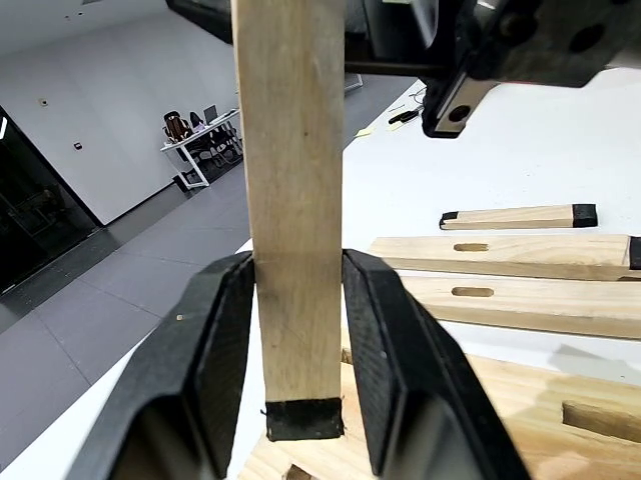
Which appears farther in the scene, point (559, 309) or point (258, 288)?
point (559, 309)

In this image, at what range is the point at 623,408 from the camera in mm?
147

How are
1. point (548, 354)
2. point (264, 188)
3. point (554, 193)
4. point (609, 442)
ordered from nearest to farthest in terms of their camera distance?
point (264, 188) < point (609, 442) < point (548, 354) < point (554, 193)

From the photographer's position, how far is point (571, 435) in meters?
0.146

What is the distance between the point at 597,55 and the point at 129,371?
0.138m

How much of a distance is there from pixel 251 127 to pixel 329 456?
175 millimetres

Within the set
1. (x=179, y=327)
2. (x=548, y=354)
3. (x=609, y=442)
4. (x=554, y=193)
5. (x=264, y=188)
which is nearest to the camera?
(x=179, y=327)

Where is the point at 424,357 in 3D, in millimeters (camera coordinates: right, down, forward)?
(22, 21, 60)

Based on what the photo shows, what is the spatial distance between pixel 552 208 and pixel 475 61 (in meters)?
0.276

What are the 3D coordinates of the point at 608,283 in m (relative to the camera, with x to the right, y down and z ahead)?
(0.202, 0.022, 0.209)

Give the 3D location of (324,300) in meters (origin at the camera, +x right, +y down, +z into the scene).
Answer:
(0.003, 0.017, 0.105)

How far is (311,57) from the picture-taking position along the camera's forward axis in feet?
0.288

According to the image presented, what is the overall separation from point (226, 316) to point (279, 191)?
4.3 centimetres

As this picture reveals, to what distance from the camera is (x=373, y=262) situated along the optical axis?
92 millimetres

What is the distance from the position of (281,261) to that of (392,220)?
346 mm

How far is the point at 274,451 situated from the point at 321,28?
0.212 m

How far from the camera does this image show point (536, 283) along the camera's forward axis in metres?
0.230

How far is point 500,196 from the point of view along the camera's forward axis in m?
0.371

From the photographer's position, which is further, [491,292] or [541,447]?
[491,292]

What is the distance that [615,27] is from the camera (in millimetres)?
74

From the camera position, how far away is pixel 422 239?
32.7 cm

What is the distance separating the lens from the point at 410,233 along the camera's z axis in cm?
38.2

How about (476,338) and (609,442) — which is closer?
(609,442)
